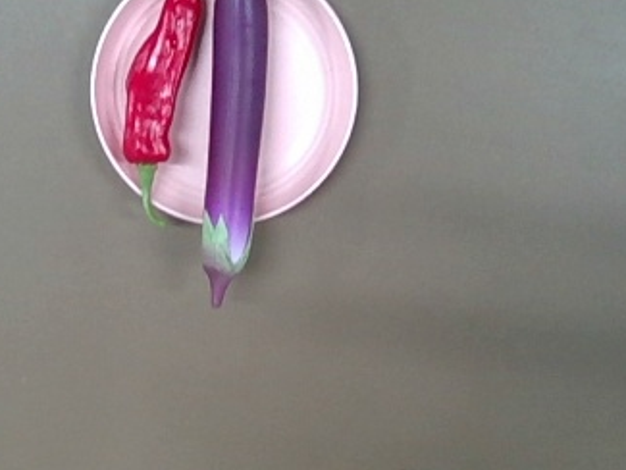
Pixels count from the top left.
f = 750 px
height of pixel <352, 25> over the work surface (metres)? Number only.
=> 0.000
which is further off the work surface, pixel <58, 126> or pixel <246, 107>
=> pixel <246, 107>
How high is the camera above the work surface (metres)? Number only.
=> 0.586
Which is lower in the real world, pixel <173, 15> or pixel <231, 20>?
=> pixel <173, 15>
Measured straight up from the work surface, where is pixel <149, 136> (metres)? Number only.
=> 0.035
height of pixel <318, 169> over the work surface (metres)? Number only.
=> 0.019
